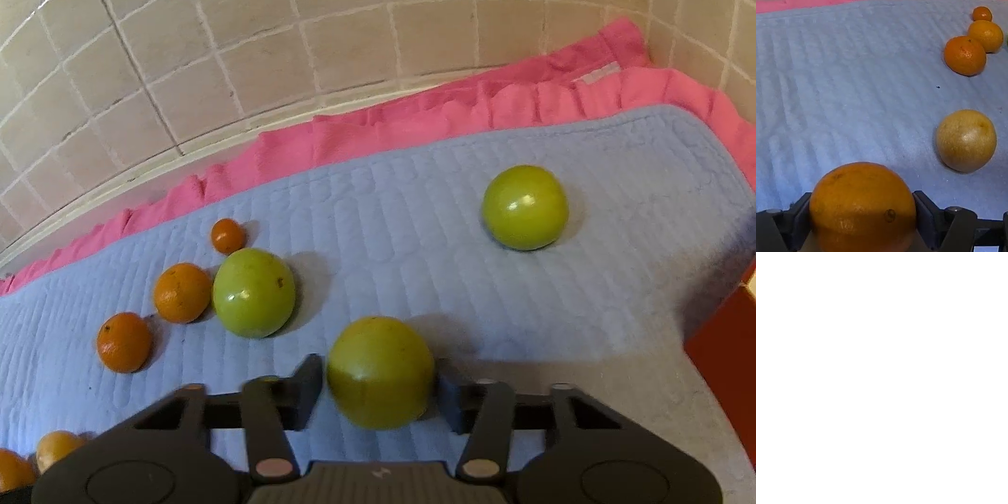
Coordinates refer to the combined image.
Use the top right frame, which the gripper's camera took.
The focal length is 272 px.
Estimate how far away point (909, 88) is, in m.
0.23
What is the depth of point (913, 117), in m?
0.21
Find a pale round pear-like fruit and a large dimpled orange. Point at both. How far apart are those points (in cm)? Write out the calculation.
Pale round pear-like fruit: pixel (966, 141), depth ≈ 16.7 cm
Large dimpled orange: pixel (862, 215), depth ≈ 11.1 cm
Offset in the image plane ≈ 7.2 cm
Depth offset = 16.7 - 11.1 = 5.6 cm
Straight-line distance = √(offset in the image plane² + depth offset²) = √(7.2² + 5.6²) = 9.1 cm
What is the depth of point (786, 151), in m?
0.18
